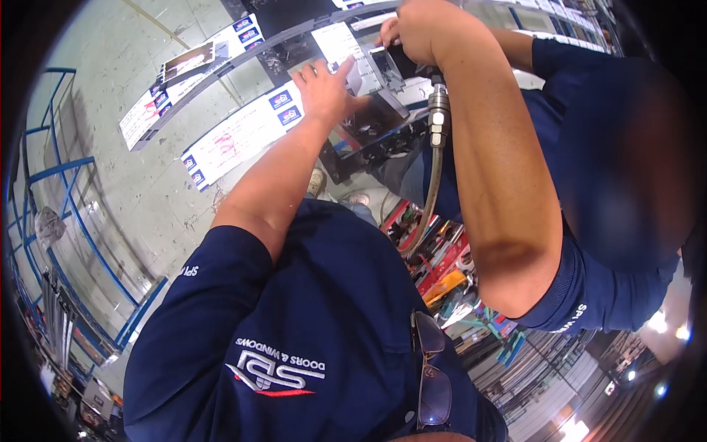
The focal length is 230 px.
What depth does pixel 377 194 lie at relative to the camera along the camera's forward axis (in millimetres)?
1462

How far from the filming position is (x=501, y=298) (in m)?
0.18

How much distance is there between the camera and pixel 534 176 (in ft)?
0.42

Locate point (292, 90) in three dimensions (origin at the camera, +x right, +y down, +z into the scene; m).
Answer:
(-0.122, -0.277, 0.392)

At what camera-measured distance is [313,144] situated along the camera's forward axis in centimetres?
34.1

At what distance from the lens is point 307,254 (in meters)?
0.28

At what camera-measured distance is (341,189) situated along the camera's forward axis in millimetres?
1386

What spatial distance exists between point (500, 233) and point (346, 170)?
42.5 cm

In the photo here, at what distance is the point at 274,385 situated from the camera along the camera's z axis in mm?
116

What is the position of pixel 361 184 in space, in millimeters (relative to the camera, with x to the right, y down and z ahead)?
(57, -258, 1430)

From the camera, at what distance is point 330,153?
0.51 metres

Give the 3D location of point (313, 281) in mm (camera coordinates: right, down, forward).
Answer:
(-40, 57, 225)

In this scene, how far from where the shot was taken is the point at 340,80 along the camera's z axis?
1.218 feet
